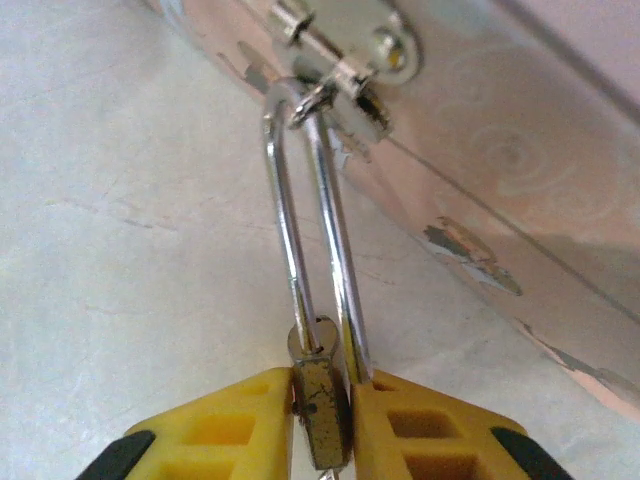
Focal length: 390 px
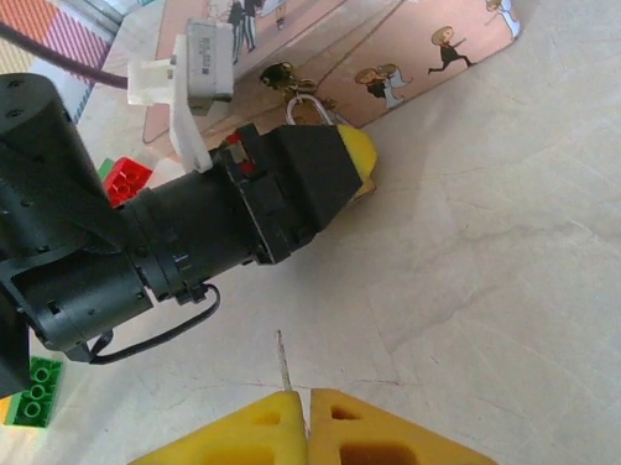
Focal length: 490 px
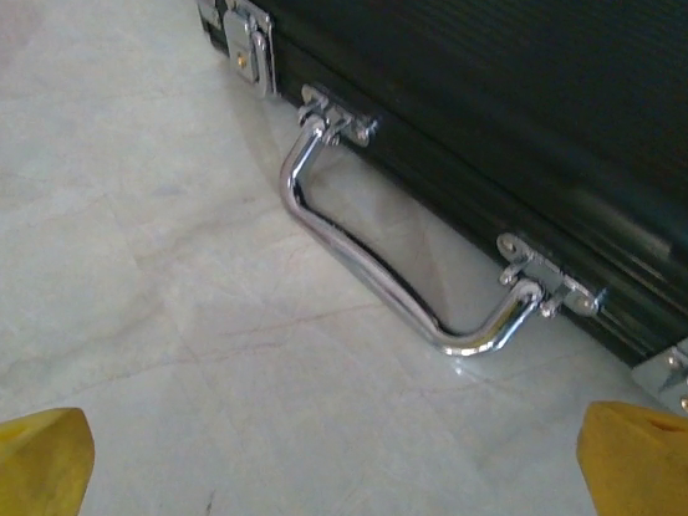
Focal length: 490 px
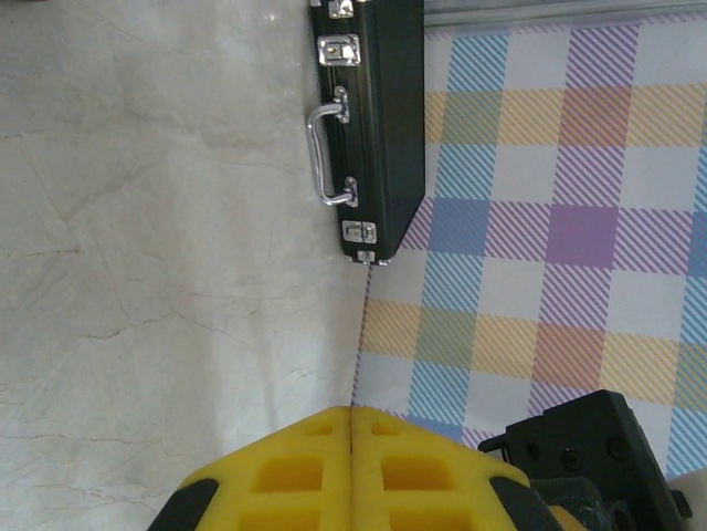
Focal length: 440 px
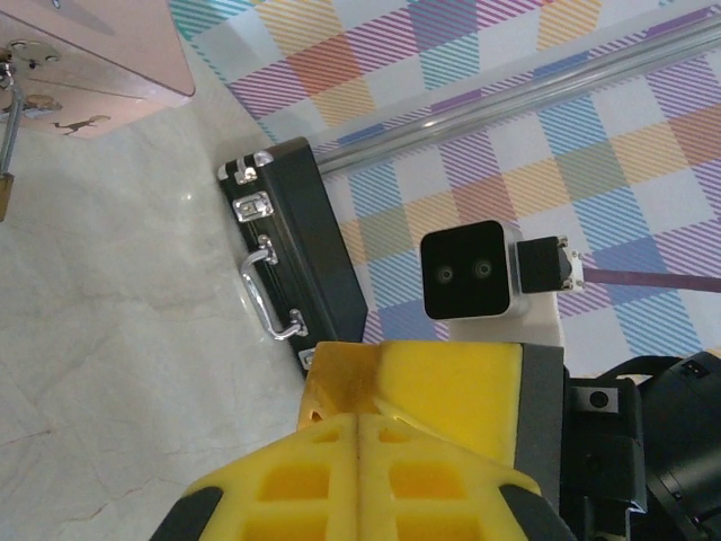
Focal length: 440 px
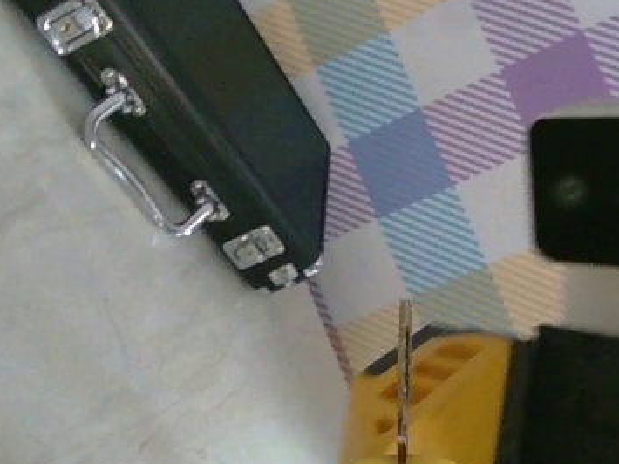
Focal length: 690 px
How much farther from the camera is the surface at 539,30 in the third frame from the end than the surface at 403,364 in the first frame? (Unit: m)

0.546 m

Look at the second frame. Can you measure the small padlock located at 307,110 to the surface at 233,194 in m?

0.097 m

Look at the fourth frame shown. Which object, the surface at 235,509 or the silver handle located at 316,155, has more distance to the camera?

The silver handle located at 316,155

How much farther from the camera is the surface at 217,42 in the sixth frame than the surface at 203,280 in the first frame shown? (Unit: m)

0.423 m

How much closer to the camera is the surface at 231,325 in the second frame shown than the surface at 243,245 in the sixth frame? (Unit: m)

0.187 m

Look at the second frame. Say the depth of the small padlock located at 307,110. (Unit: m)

0.307 m

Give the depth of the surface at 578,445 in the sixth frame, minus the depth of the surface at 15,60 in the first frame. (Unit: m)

0.056 m

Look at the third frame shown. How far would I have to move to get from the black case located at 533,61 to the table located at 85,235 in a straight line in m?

0.172 m

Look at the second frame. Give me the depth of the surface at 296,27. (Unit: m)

0.268 m

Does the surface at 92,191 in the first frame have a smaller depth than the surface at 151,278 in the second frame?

Yep

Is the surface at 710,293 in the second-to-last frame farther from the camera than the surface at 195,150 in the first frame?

Yep

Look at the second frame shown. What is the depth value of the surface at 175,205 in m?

0.231 m

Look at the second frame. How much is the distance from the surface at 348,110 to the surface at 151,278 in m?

0.166 m

